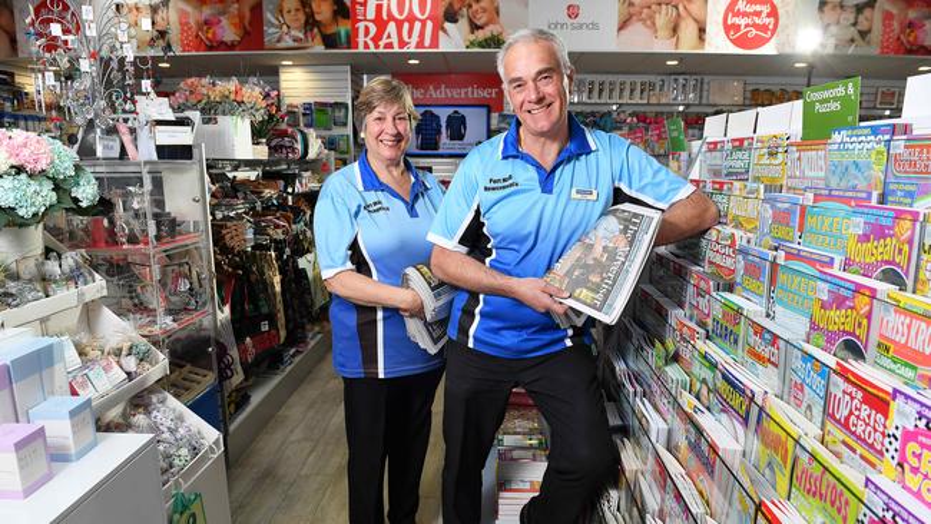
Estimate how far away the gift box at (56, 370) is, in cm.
149.1
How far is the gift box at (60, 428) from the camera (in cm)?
136.6
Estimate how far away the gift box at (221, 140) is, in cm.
371.5
